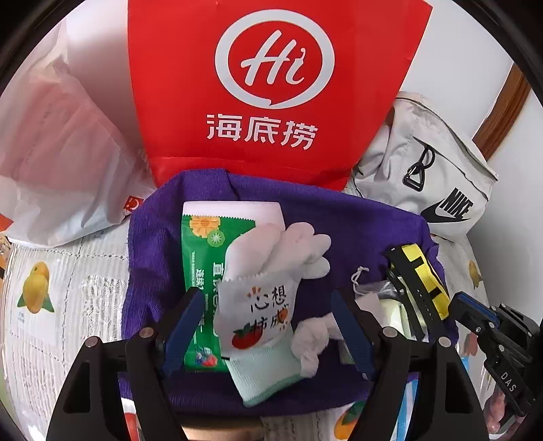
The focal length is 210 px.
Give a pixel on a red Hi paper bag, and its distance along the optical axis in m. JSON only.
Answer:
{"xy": [272, 88], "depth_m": 0.128}

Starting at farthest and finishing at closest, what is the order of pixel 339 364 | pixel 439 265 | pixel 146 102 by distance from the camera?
pixel 439 265
pixel 339 364
pixel 146 102

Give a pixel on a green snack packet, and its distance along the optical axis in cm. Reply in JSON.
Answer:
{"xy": [200, 258], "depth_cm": 14.0}

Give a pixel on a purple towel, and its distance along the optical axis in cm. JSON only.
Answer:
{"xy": [356, 231], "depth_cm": 24.0}

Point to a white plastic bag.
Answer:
(58,142)

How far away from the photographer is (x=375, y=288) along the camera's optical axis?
0.619ft

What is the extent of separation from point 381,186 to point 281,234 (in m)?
0.183

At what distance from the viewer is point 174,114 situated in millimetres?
140

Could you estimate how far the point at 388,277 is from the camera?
0.639 ft

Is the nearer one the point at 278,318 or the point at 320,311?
the point at 278,318

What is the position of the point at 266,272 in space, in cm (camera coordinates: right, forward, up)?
(-0.1, 12.9, -2.3)

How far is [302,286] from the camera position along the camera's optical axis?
0.633 feet

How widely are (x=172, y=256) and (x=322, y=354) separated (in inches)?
6.05

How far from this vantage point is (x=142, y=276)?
0.414 feet

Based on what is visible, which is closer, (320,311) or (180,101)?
(180,101)

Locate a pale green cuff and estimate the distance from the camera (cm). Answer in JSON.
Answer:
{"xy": [264, 370], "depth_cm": 12.3}

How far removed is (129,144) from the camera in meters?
0.169

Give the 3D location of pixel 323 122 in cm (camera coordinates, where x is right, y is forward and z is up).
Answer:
(4.8, 15.6, 9.7)

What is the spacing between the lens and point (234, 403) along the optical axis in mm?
104

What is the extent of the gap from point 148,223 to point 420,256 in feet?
0.985

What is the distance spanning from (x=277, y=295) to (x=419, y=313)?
161mm

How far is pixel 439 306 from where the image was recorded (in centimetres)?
17.1
